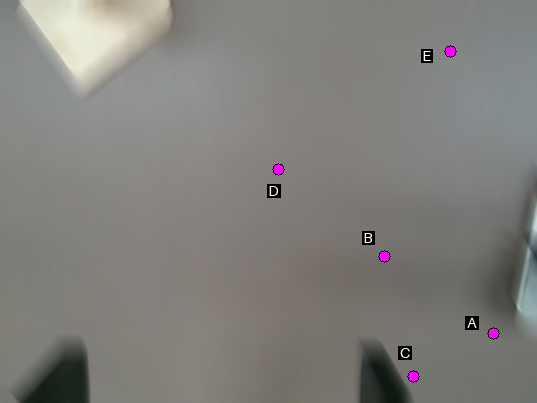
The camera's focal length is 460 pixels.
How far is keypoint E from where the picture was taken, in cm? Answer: 60.0
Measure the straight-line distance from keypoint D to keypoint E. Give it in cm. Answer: 26.7
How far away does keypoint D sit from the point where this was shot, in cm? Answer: 62.5
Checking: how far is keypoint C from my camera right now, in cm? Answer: 66.3
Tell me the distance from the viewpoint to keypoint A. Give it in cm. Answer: 65.2
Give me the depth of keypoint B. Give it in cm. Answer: 63.9
